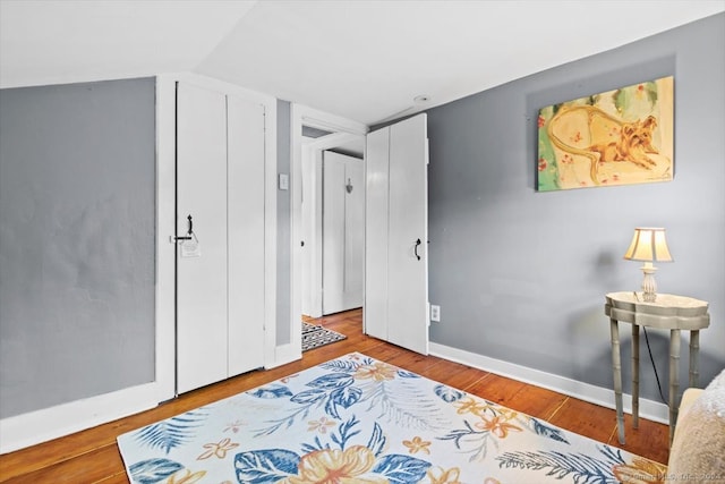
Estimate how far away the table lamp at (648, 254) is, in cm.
169.3
